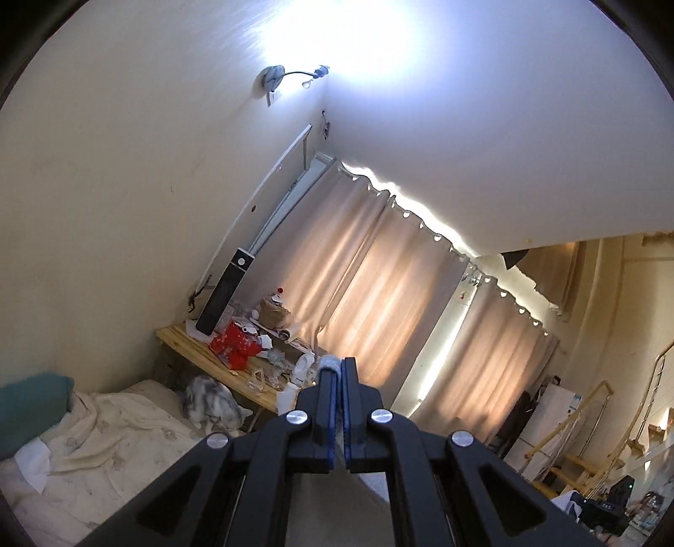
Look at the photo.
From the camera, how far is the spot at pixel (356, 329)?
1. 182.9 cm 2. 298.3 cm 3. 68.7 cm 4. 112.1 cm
1. 182.9 cm
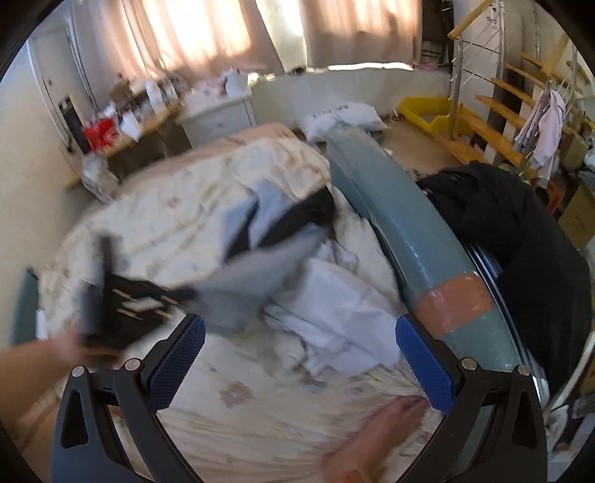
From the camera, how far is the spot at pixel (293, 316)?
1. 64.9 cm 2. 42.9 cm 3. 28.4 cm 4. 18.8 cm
2. 42.9 cm
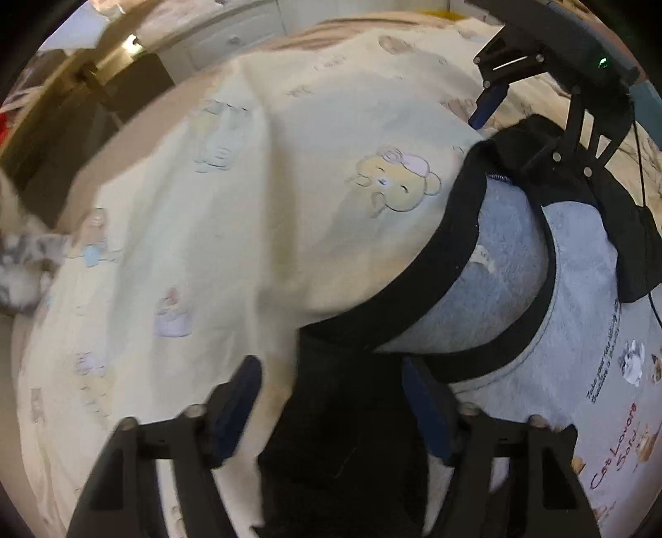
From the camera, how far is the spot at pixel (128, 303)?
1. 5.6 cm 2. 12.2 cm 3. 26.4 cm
2. 12.2 cm
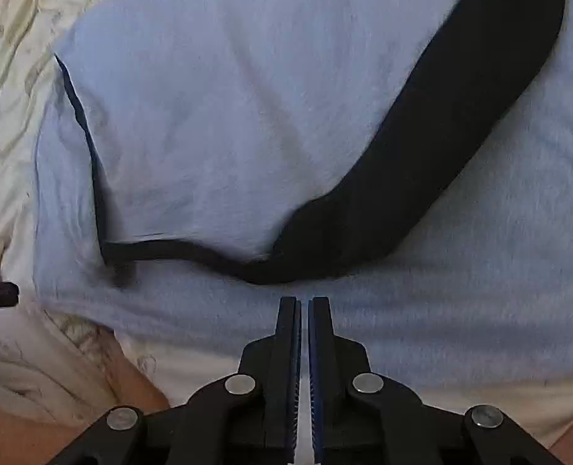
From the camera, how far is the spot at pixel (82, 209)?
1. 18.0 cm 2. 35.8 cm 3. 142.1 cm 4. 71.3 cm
2. 35.8 cm
